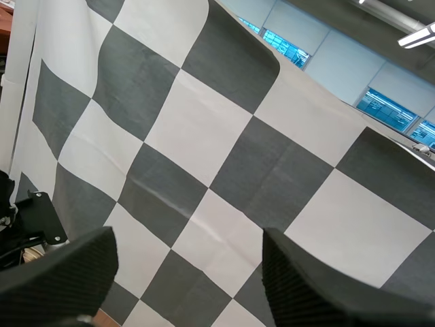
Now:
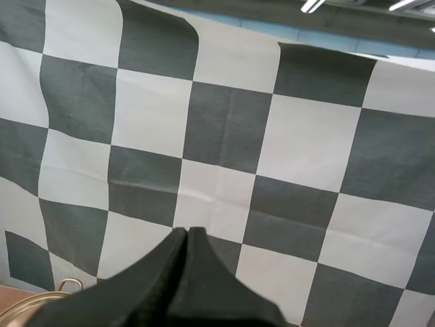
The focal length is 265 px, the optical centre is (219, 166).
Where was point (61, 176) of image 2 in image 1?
[85, 150]
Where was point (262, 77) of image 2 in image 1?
[331, 146]
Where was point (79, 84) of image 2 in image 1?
[136, 69]
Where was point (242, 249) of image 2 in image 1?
[230, 304]
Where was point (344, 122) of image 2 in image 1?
[404, 235]
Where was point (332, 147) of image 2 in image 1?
[377, 254]
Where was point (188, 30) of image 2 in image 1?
[271, 61]
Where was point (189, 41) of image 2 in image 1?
[267, 72]
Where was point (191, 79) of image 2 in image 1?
[252, 112]
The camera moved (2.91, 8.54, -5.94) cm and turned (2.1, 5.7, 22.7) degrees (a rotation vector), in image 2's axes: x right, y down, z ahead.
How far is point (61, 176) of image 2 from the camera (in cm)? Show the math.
Match in image 1: (85, 150)
Lens distortion: small
Without the rotation = (85, 150) rotated by (-2.1, -5.7, -22.7) degrees = (57, 220)
Shift in y = 220 − 176 = 44 px
Pixels from centre = 220 − 166 = 54 px
Depth = (focal length × move down − pixels from centre × move ahead) / shift = (265 × 8.54 − 54 × (-5.94)) / 44 = (2263.1 − (-320.76)) / 44 = 2583.86 / 44 = 58.7 cm
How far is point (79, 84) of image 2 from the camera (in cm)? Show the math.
Match in image 1: (136, 69)
Lens distortion: small
Without the rotation = (136, 69) rotated by (-2.1, -5.7, -22.7) degrees = (77, 122)
Shift in y = 122 − 84 = 38 px
Pixels from centre = 122 − 166 = -44 px
Depth = (focal length × move down − pixels from centre × move ahead) / shift = (265 × 8.54 − (-44) × (-5.94)) / 38 = (2263.1 − 261.36) / 38 = 2001.74 / 38 = 52.7 cm
